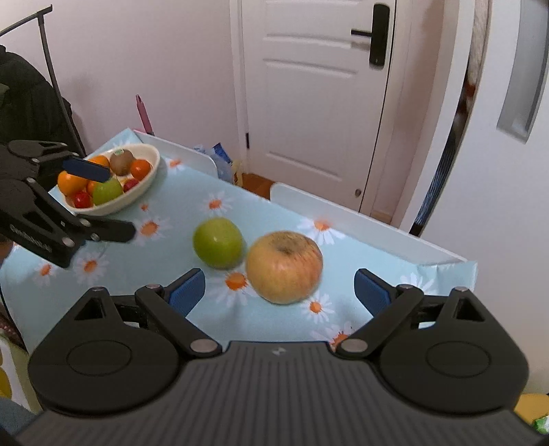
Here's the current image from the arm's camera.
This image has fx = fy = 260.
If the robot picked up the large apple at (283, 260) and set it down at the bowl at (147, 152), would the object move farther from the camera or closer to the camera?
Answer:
farther
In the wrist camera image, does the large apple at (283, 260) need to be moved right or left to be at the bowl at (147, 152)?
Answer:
left
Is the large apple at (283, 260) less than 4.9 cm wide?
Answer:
no
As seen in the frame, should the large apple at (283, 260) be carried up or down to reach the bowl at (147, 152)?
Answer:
up
